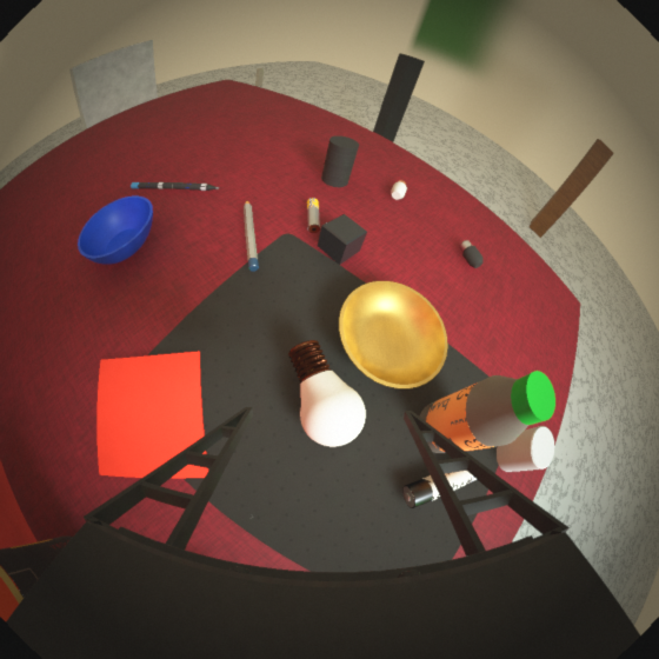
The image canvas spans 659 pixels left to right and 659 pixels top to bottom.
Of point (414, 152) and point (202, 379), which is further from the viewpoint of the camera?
point (414, 152)

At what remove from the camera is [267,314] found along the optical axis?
0.240 meters

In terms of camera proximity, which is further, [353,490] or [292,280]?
[292,280]

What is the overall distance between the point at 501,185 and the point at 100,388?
9.542 ft

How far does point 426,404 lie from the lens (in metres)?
0.230

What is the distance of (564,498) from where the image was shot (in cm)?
76.7

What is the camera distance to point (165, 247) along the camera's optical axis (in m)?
0.253

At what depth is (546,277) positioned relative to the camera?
0.374m

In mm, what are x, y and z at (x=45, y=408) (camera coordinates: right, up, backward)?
(-274, -77, -150)

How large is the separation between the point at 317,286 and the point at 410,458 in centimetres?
18.0

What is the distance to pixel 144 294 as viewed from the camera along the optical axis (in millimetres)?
224

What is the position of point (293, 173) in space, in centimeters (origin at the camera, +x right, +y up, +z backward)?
(-5.2, 22.6, -34.7)

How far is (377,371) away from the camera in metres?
0.227

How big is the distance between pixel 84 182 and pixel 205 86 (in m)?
0.568

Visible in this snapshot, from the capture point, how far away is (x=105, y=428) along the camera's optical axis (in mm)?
162

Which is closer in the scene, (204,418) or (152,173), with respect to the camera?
(204,418)

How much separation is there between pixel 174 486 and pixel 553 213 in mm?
2464
